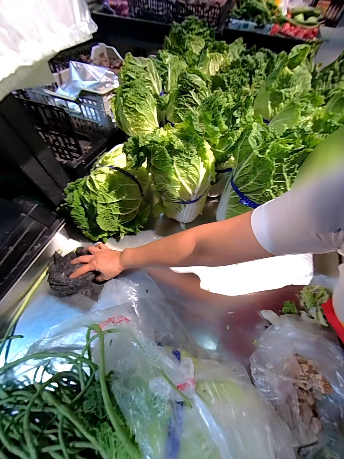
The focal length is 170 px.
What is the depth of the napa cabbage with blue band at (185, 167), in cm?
43.3
